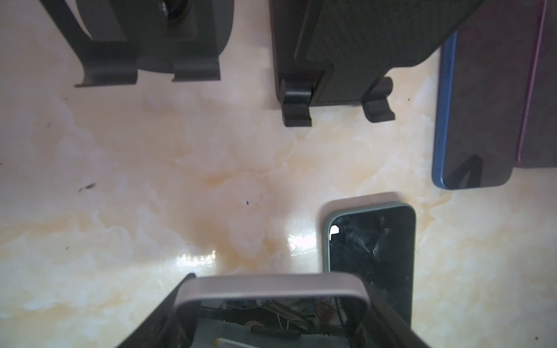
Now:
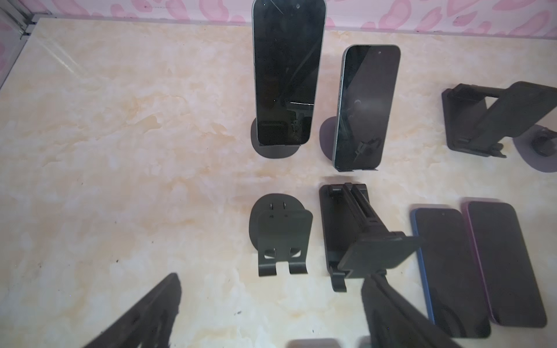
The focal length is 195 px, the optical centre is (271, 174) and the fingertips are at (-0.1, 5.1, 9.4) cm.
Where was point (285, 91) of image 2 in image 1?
out of view
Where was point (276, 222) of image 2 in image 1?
out of view
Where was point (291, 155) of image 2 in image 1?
out of view
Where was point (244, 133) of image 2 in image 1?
out of view
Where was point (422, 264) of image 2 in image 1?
[448, 89]
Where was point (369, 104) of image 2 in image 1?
out of view
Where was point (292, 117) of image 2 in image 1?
out of view
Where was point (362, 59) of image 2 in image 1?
out of view
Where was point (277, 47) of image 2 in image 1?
out of view
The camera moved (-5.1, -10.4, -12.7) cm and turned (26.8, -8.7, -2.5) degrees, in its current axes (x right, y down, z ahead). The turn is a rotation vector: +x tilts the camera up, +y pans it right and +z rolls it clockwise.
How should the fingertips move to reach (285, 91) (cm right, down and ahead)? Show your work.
In image 1: out of view, so can't triangulate
Estimated depth ≈ 22.3 cm
Right of the camera ≈ 1.7 cm
Down from the camera ≈ -8.8 cm
From the fingertips = (right, down, depth) - fingertips = (1.7, -8.8, 22.3) - (-0.1, 5.1, 9.4) = (1.8, -13.9, 12.9) cm
Is that point where the fingertips would close? no
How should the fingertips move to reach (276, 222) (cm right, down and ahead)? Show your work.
In image 1: out of view, so can't triangulate
Estimated depth ≈ 19.3 cm
Right of the camera ≈ 0.5 cm
Down from the camera ≈ 4.5 cm
From the fingertips = (right, down, depth) - fingertips = (0.5, 4.5, 19.3) - (-0.1, 5.1, 9.4) = (0.6, -0.6, 9.9) cm
Is that point where the fingertips would close? no
